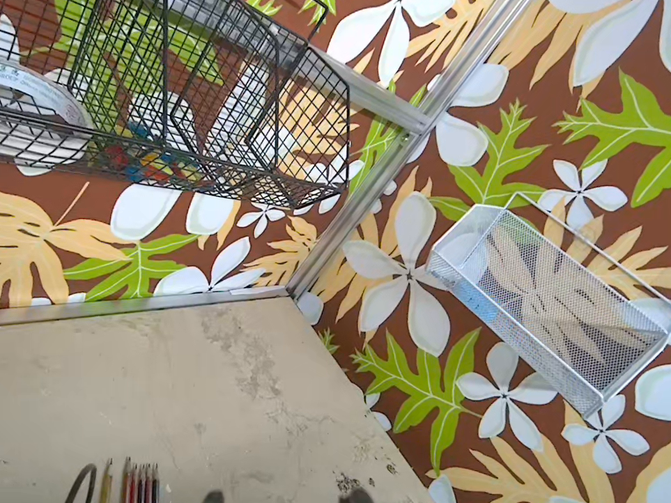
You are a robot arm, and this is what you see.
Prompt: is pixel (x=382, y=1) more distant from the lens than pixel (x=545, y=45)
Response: No

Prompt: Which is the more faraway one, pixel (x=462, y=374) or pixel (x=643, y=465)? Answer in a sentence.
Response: That's pixel (x=462, y=374).

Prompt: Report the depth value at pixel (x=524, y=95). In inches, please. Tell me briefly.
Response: Maybe 29.8 inches.

